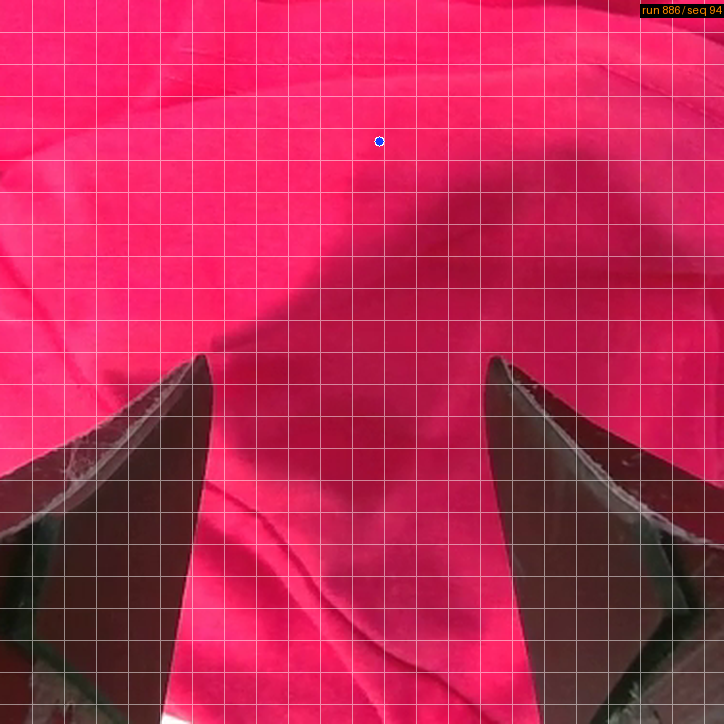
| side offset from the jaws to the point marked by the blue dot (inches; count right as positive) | 0.3 |
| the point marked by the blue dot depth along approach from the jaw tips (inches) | 1.5 |
